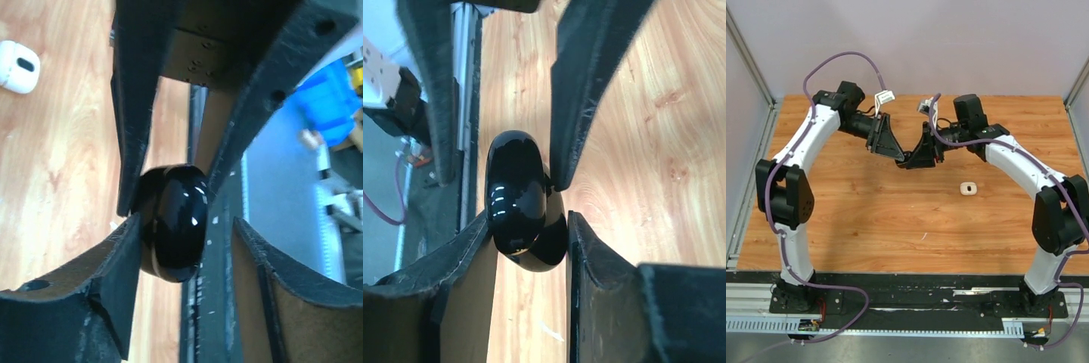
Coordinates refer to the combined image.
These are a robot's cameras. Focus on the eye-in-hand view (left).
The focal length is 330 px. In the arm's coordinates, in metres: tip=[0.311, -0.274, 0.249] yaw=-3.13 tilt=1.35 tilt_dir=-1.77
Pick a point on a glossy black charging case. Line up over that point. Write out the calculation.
Glossy black charging case: at (172, 227)
Going straight down, the gripper lands at: (187, 222)
Gap right in the picture ≈ -0.013 m
Gap up in the picture ≈ -0.005 m
Picture right, in the arm's axes = (cos(yaw), sin(yaw)) = (cos(-3.13), sin(-3.13)) = (-1.000, -0.012)
Picture up, in the arm's axes = (-sin(yaw), cos(yaw)) = (0.012, -1.000)
Move = gap right × picture right + gap up × picture up = -0.013 × (-1.000, -0.012) + (-0.005) × (0.012, -1.000) = (0.013, 0.005) m
Target = tip + move = (0.311, -0.274) + (0.013, 0.005) = (0.324, -0.269) m
Length of the move = √(0.013² + 0.005²) = 0.014 m
Already lined up (within 0.02 m)? 0.014 < 0.02, so yes
